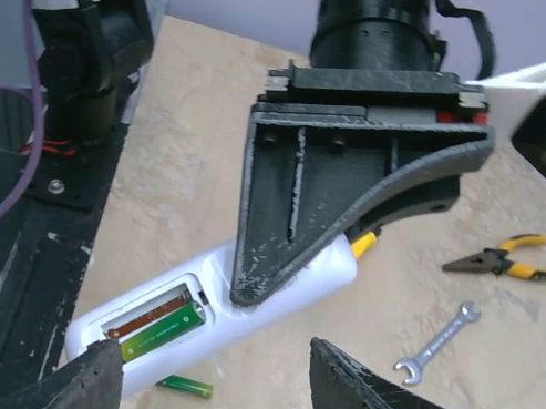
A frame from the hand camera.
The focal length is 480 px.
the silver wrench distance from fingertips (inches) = 14
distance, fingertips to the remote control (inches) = 3
